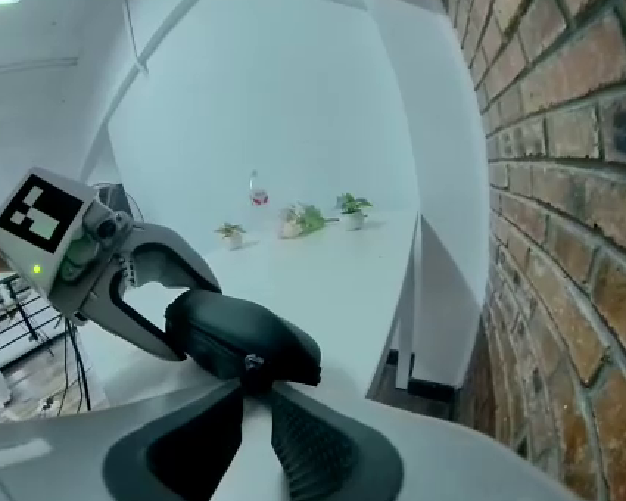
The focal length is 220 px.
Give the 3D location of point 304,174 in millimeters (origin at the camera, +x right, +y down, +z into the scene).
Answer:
(-27, -283, 822)

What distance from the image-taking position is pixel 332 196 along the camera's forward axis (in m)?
0.798

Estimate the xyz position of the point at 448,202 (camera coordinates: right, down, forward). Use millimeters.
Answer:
(371, -132, 587)

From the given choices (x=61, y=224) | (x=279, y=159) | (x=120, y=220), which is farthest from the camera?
(x=279, y=159)

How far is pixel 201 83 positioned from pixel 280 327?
1.252m

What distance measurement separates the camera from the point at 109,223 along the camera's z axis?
4.96 inches

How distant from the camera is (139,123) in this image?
1.216 m

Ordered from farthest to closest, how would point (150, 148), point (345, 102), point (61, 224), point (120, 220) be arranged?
point (150, 148) > point (345, 102) > point (120, 220) > point (61, 224)

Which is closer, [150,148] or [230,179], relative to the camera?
[230,179]

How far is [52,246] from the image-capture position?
0.088m

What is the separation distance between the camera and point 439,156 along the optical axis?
1.839ft

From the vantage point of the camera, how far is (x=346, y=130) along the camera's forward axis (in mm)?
694

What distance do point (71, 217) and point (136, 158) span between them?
1.918m

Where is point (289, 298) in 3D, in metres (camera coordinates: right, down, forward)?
(-0.028, 0.059, 0.269)

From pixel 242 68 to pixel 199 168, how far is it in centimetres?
55.7

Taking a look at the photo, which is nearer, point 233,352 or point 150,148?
point 233,352

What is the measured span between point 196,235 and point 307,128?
967mm

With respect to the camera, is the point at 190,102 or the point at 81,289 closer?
the point at 81,289

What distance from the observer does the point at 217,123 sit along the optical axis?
0.913m

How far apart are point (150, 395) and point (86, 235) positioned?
144mm

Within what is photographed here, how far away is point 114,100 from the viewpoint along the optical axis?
123.4cm

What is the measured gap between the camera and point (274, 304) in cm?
26.2

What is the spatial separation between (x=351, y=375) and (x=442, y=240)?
1.990ft
